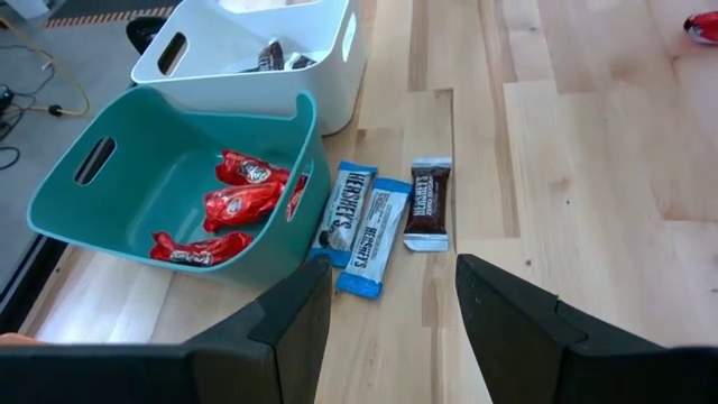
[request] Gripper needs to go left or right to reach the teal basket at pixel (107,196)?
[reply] Left.
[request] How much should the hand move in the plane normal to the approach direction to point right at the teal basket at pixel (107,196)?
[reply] 23.0 centimeters to the left and 4.3 centimeters down.
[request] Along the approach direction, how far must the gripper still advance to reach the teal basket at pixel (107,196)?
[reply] Around 19.6 centimeters.
